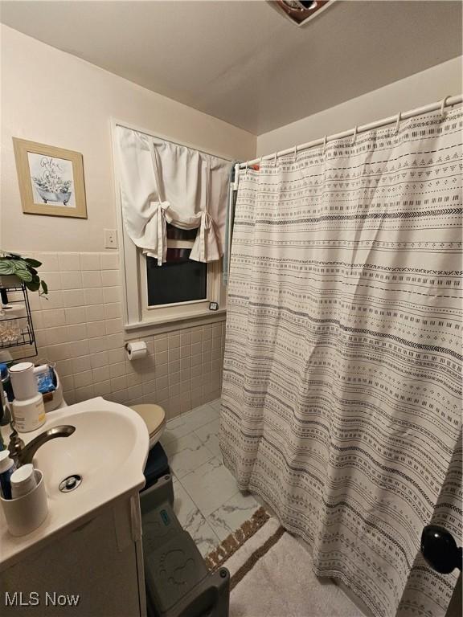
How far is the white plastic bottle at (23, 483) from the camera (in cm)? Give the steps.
Edges: (23, 465), (23, 496)
Real size ≈ 6.9 cm
Size in the image = 496 − 465 = 31 px
Focal length ≈ 240 px
Depth = focal length × real size / size in the image = 240 × 6.9 / 31 = 53.4 cm
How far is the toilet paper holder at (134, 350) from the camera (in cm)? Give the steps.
Edges: (125, 350), (147, 350)
Real size ≈ 14.9 cm
Size in the image = 147 − 125 = 22 px
Depth = focal length × real size / size in the image = 240 × 14.9 / 22 = 162.5 cm
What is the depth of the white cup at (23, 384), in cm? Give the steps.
Edges: (20, 362), (27, 400)
Real size ≈ 13.4 cm
Size in the image = √((27 − 20)² + (400 − 362)²) = 39 px
Depth = focal length × real size / size in the image = 240 × 13.4 / 39 = 82.5 cm
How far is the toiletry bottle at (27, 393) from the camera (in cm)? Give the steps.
Edges: (20, 362), (31, 432)
Real size ≈ 24.5 cm
Size in the image = √((31 − 20)² + (432 − 362)²) = 71 px
Depth = focal length × real size / size in the image = 240 × 24.5 / 71 = 82.8 cm
